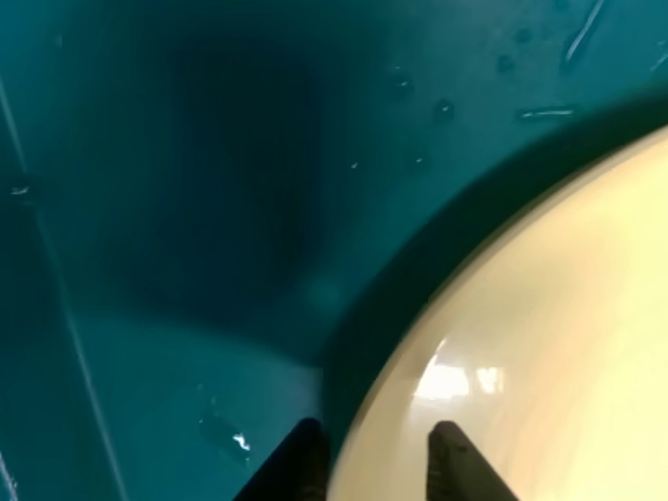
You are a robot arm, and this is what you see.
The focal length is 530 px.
Is the distance from the camera to the point at 123,389 smaller than the distance from the camera to the point at 342,75? (Y/N)
N.
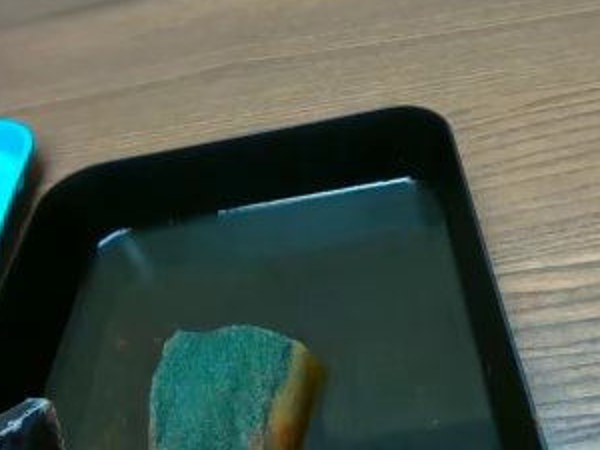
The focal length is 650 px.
Is the distance from the camera to the point at 211,447 smaller than the distance from the camera to the point at 499,193? (Y/N)
Y.
